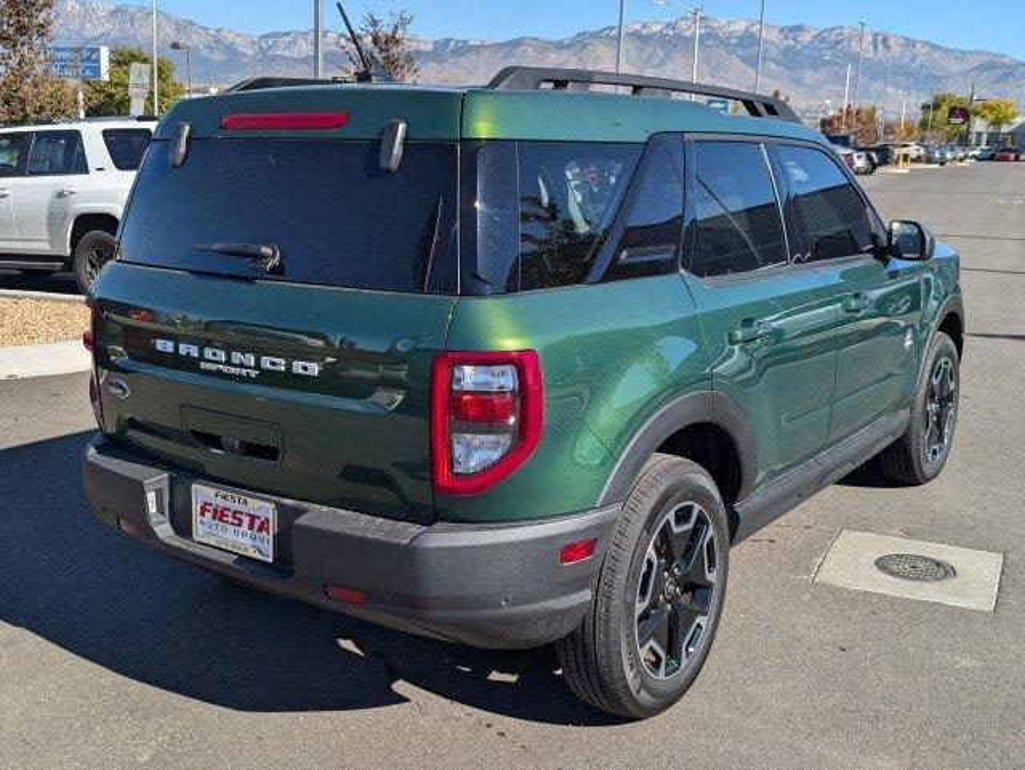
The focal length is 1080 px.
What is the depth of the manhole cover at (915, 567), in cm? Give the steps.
Endpoints: (873, 564), (955, 571)
Physical size ≈ 36.1 cm
Size in the image = √((955 - 873)² + (571 - 564)²) = 82 px
Distance = focal length × physical size / size in the image = 1080 × 36.1 / 82 = 475.5 cm
